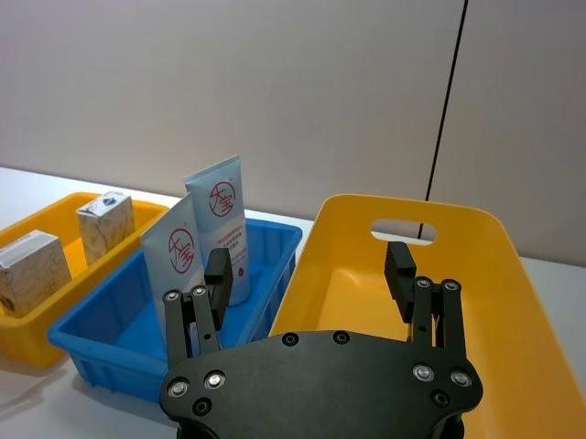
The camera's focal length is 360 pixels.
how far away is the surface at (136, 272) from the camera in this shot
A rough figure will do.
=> The surface at (136, 272) lies at roughly 42 centimeters from the camera.
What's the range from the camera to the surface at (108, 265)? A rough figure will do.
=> The surface at (108, 265) sits 39 centimeters from the camera.
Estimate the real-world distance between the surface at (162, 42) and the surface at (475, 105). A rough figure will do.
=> The straight-line distance between the surface at (162, 42) and the surface at (475, 105) is 44 centimeters.
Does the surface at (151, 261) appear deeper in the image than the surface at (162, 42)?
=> nope
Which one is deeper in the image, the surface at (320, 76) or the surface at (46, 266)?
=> When the surface at (46, 266) and the surface at (320, 76) are compared by camera distance, the farther is the surface at (320, 76).
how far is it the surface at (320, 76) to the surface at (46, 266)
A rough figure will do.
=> distance from the surface at (320, 76) to the surface at (46, 266) is roughly 39 centimeters
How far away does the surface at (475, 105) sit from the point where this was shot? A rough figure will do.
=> The depth of the surface at (475, 105) is 43 centimeters.
